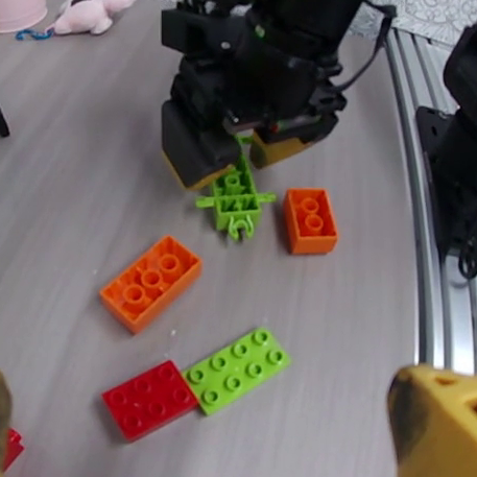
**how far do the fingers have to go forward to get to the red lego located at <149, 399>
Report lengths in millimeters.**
89

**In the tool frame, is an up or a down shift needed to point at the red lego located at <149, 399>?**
down

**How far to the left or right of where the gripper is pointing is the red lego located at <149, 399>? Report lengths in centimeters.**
left by 2.5

